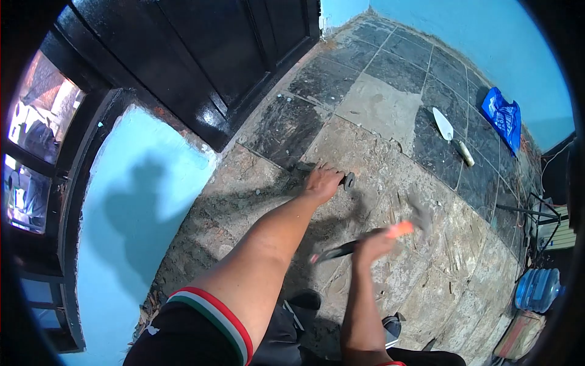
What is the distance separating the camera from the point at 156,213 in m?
0.507

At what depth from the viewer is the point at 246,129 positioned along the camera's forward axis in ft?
2.424

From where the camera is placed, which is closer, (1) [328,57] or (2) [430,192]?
(2) [430,192]

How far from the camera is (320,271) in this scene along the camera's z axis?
0.570m

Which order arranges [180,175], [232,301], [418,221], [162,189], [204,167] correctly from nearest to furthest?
1. [232,301]
2. [418,221]
3. [162,189]
4. [180,175]
5. [204,167]

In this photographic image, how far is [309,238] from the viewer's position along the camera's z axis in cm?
60.4

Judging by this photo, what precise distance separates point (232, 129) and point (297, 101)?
11.56 inches

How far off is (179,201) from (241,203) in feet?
0.789

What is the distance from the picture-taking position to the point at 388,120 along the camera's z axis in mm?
671

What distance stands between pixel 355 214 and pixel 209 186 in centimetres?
56.3

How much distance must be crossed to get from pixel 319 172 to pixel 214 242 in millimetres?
472

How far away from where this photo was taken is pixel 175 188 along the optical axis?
0.553 m

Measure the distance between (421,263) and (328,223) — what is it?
39.0 centimetres

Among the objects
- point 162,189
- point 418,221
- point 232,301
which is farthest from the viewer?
point 162,189

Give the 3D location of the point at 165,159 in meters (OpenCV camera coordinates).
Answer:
(-0.383, -0.076, 0.465)

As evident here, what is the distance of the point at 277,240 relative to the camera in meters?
0.277

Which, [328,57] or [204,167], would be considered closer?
[204,167]

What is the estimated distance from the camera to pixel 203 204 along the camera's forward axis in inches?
27.46

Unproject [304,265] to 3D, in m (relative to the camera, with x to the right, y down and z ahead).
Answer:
(0.035, 0.264, 0.581)

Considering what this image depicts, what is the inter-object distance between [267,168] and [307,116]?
261mm

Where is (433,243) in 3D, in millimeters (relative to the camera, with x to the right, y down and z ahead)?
(523, 221, 535)

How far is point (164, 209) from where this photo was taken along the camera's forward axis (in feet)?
1.761

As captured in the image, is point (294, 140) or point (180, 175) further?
point (294, 140)
